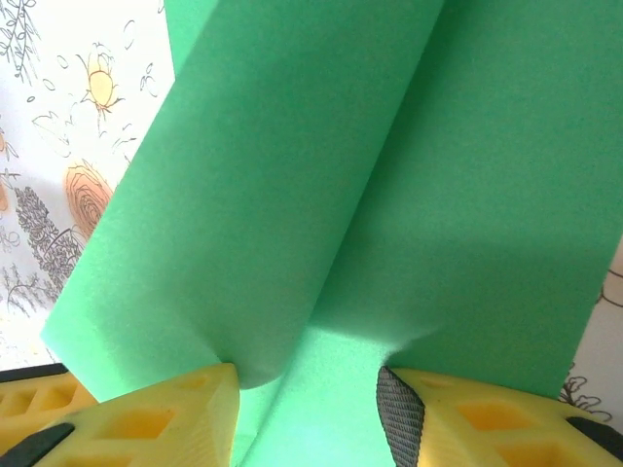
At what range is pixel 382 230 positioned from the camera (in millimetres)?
75

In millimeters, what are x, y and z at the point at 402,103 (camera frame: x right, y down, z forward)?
(15, -22, 66)

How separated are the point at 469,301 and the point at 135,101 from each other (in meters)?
0.101

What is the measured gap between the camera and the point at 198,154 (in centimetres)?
7.8

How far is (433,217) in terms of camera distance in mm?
70

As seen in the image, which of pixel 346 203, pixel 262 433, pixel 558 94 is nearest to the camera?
pixel 558 94

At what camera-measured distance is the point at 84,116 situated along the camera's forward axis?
125mm

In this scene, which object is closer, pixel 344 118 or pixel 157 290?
pixel 344 118

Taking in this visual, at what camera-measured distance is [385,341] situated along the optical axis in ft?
0.272

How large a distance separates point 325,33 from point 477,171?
1.35 inches

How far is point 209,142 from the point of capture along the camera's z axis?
7.6cm

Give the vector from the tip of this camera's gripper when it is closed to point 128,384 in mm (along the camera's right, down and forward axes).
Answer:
(-53, 6, 11)

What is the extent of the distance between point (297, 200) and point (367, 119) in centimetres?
2.1

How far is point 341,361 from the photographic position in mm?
91

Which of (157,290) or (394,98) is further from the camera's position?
(157,290)

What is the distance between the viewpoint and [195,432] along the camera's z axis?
0.061m

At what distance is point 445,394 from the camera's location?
0.234ft

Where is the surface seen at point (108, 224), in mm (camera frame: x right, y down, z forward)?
(-48, -2, 89)

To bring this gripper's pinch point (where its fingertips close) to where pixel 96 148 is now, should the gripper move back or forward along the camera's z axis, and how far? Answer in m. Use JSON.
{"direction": "forward", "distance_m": 0.035}

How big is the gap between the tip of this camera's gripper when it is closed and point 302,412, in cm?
1.9

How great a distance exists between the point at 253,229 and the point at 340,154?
0.024 m

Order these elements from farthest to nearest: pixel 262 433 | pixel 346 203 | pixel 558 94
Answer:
pixel 262 433 → pixel 346 203 → pixel 558 94

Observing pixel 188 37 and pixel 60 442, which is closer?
pixel 60 442

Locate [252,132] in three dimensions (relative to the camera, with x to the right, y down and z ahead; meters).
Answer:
(-0.012, -0.019, 0.073)

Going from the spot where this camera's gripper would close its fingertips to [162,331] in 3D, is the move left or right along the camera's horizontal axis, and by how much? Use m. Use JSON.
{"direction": "left", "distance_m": 0.039}

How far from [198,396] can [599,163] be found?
0.077m

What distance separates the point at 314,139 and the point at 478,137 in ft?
0.092
